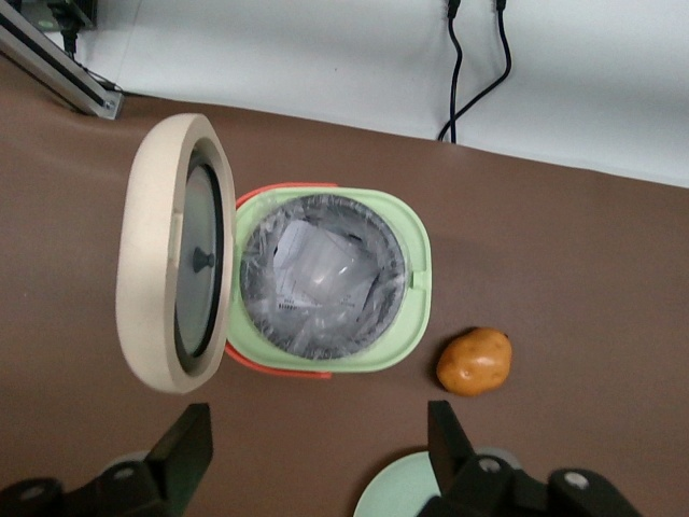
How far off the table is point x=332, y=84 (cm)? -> It's 0.0 centimetres up.
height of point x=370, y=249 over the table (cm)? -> Its height is 18.4 centimetres.
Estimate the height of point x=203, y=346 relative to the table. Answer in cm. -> Its height is 21.5 centimetres.
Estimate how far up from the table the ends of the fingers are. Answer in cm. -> I'd estimate 37.1 centimetres.
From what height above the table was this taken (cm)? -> It's 53.1 centimetres up.
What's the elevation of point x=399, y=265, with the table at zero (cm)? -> Its height is 18.4 centimetres.
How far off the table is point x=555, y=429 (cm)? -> It's 0.0 centimetres up.
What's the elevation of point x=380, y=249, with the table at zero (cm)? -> It's 18.4 centimetres up.
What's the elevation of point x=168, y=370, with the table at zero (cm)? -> It's 30.2 centimetres up.
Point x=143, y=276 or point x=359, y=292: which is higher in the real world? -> Point x=143, y=276 is higher.
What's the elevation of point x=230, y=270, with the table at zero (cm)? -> Its height is 18.4 centimetres.
